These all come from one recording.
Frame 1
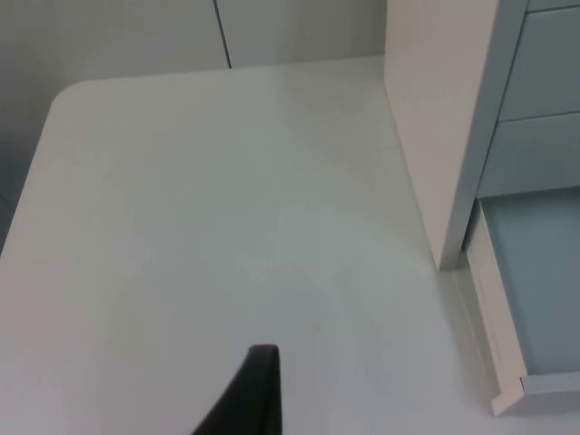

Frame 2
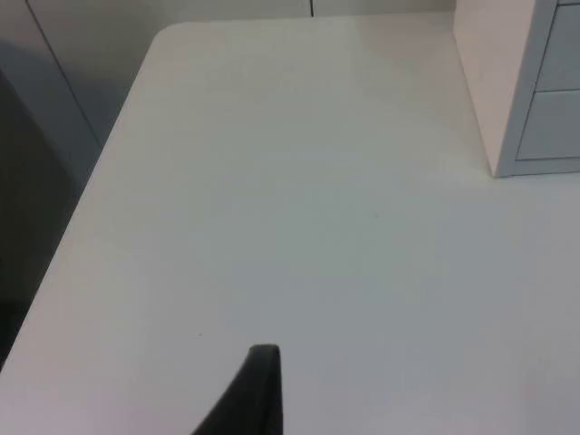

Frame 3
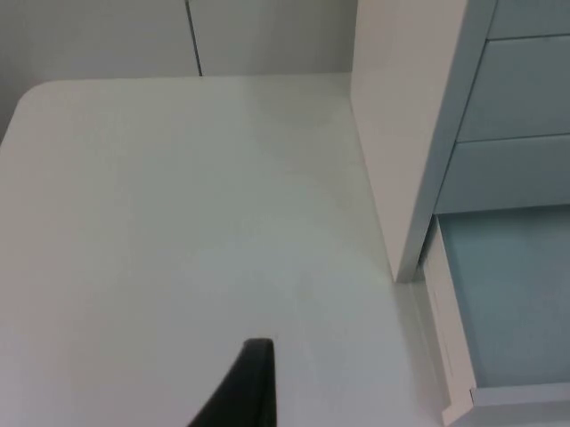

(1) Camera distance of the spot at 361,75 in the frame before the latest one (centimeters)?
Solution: 66.3
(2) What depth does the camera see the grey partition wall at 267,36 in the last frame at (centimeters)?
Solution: 63.5
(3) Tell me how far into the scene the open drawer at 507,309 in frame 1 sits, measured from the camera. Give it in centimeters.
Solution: 40.3
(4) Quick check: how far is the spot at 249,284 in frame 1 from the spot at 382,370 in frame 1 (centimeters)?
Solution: 13.8
